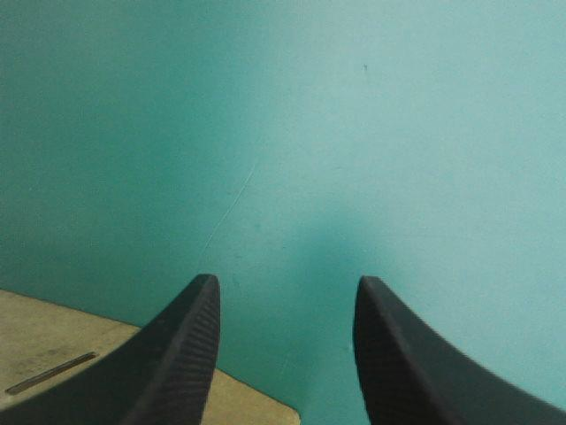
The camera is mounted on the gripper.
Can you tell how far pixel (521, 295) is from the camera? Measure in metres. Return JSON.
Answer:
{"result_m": 0.252}
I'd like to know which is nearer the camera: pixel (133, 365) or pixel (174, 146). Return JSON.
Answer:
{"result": "pixel (133, 365)"}
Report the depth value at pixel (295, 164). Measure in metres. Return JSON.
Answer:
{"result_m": 0.277}
